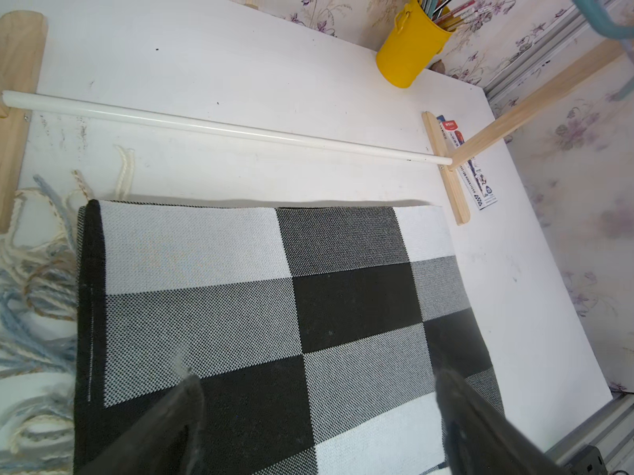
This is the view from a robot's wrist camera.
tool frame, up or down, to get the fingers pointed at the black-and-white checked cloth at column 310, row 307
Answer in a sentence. Move the gripper down.
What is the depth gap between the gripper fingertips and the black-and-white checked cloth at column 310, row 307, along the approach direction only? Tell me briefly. Approximately 16 centimetres.
